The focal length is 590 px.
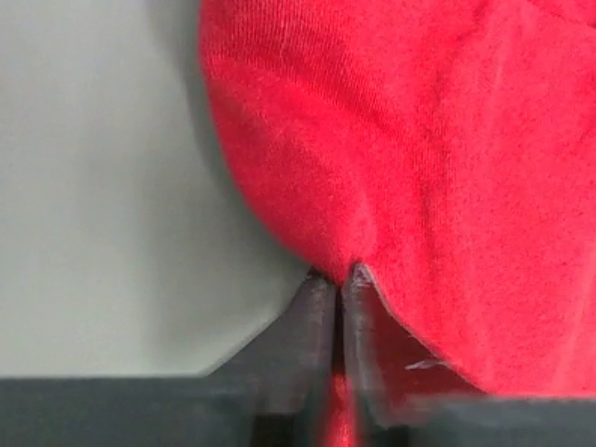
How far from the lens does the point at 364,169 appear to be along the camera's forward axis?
0.467 feet

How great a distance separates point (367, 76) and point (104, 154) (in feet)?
0.204

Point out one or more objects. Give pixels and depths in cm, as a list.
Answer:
- red shirt (509, 142): 16.3 cm

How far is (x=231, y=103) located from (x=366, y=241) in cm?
4.6

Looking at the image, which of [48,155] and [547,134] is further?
[547,134]

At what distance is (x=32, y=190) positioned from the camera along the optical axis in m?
0.119

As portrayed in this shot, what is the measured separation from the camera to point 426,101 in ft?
0.487

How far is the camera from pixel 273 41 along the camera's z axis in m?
0.129

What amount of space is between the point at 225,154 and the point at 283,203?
17mm

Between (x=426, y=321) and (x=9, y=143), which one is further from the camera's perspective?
(x=426, y=321)

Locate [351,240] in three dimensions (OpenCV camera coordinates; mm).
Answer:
(13, 4, 137)

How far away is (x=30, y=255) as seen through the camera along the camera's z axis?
0.401 feet

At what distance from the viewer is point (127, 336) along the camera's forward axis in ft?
0.444

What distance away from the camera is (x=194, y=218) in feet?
0.446

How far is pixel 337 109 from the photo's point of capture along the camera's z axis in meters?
0.139

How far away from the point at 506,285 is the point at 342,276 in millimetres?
58

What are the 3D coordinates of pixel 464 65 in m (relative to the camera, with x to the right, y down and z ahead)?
(0.044, -0.041, 0.150)

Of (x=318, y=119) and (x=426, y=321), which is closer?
(x=318, y=119)
